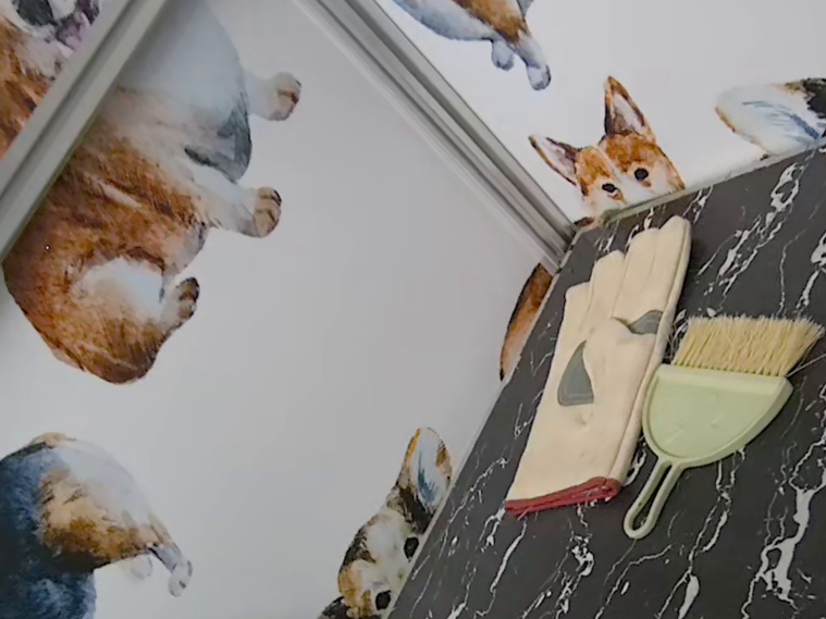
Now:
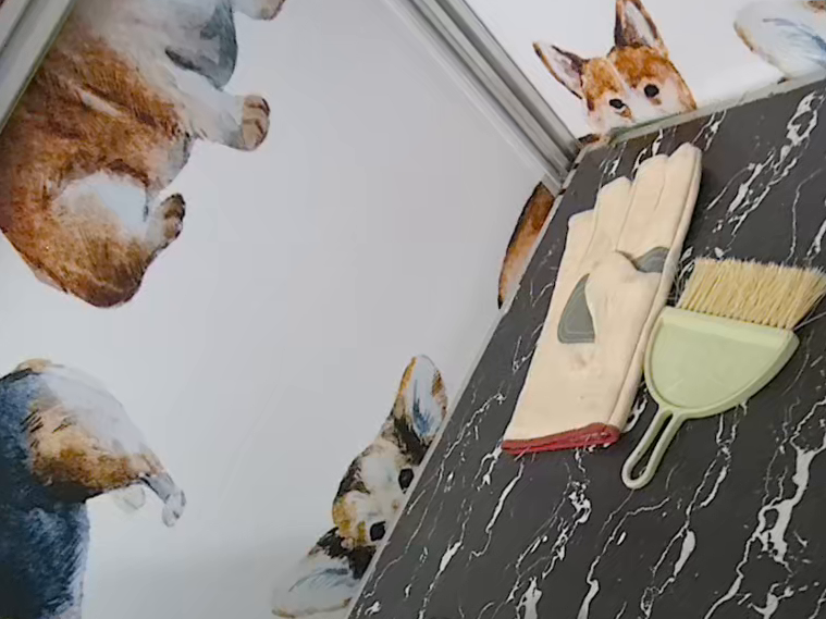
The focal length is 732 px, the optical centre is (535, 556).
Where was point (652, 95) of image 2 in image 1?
[642, 178]
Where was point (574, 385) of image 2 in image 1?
[574, 444]
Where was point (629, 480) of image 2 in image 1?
[631, 530]
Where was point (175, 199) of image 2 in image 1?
[190, 282]
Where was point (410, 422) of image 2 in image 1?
[415, 491]
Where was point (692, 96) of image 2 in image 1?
[680, 177]
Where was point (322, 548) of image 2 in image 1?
[327, 618]
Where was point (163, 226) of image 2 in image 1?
[178, 307]
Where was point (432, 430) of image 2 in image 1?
[437, 498]
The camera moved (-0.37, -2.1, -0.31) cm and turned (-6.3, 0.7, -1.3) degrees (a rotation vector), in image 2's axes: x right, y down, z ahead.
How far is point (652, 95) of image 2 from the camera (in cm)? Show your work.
Same point in image 1: (642, 178)
Lens distortion: small, but non-square pixels can throw off triangulation
Depth by eye ≈ 66.7 cm
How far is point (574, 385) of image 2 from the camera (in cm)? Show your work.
Same point in image 1: (574, 444)
Lens distortion: small, but non-square pixels can throw off triangulation
Depth by eye ≈ 56.9 cm
